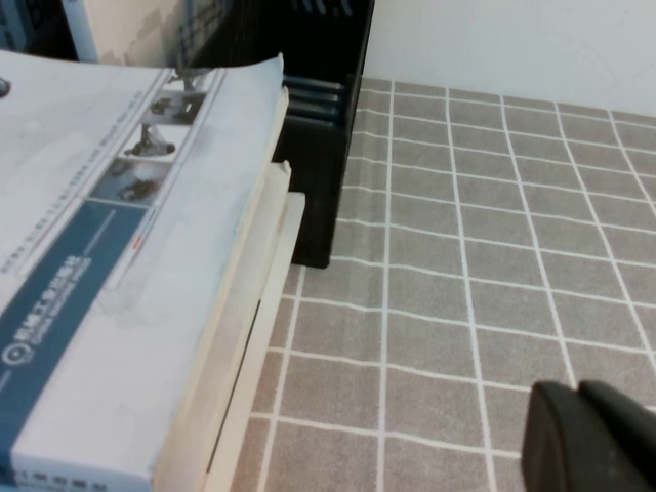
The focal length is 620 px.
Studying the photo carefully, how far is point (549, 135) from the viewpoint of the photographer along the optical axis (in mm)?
539

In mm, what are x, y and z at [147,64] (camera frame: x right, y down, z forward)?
(-112, -123, 393)

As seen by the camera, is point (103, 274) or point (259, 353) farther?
point (259, 353)

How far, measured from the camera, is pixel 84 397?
0.151 m

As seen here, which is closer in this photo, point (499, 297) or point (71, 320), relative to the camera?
point (71, 320)

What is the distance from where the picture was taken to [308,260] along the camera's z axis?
1.203ft

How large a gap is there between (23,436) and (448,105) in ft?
1.600

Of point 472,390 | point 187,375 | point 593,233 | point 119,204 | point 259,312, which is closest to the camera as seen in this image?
point 187,375

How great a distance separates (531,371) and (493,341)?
0.025 meters

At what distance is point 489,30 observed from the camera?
1.814 ft

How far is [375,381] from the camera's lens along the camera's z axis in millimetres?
311

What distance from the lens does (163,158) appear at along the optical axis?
229 millimetres

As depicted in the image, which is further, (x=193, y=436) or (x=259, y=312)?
(x=259, y=312)

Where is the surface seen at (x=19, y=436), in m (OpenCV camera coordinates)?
(-0.069, 0.040, 0.142)

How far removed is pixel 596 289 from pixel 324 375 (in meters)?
0.191

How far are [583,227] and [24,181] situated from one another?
36.4cm

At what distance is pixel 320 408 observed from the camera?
0.966ft

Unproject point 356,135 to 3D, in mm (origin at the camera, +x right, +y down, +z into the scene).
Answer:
(24, -100, 499)

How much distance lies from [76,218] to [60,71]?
108 mm

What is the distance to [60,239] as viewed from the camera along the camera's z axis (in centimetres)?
19.2

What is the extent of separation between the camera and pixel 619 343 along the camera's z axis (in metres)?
0.356

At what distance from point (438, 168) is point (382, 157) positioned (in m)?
0.043

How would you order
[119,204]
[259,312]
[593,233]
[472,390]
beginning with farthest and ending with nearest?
[593,233]
[472,390]
[259,312]
[119,204]
